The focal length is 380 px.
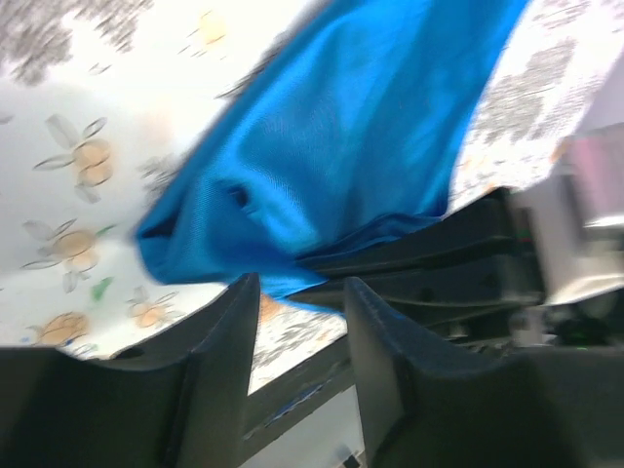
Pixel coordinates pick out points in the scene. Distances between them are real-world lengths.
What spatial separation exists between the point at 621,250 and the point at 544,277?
0.036 metres

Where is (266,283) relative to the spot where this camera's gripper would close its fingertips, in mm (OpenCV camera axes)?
(-18, 5, 45)

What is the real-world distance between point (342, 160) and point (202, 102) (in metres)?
0.094

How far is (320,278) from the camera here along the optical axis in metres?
0.221

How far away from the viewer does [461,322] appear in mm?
213

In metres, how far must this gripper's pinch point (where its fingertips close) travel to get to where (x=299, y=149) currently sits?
0.072

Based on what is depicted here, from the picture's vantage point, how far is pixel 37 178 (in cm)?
12.2

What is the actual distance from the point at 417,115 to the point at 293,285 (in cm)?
13.1

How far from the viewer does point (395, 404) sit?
65 mm

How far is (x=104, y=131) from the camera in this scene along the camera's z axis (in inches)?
4.99

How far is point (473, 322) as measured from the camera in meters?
0.214

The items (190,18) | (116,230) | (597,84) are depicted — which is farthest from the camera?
(597,84)

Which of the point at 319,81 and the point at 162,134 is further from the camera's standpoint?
the point at 319,81

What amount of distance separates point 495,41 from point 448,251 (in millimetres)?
150

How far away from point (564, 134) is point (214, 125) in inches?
19.28

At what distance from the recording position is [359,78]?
0.606ft

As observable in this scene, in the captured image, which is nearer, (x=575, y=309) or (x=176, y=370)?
(x=176, y=370)

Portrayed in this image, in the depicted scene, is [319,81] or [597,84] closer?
[319,81]

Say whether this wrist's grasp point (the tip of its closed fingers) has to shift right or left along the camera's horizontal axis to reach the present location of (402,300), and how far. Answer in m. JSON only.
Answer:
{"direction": "right", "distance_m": 0.053}

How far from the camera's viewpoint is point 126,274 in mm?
165

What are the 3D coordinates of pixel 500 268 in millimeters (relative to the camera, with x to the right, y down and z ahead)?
(89, 14, 173)

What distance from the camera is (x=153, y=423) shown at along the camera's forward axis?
0.178ft

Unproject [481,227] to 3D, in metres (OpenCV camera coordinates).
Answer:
(0.086, -0.005, 0.185)

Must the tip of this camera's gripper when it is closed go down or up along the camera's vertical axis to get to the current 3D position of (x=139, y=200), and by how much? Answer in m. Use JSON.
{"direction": "up", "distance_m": 0.033}

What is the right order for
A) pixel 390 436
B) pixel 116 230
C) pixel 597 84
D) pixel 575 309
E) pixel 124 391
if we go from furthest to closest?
pixel 597 84 > pixel 575 309 > pixel 116 230 > pixel 390 436 > pixel 124 391

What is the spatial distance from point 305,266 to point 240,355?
12.1 cm

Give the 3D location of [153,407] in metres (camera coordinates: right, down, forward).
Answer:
(-0.020, 0.022, 0.050)
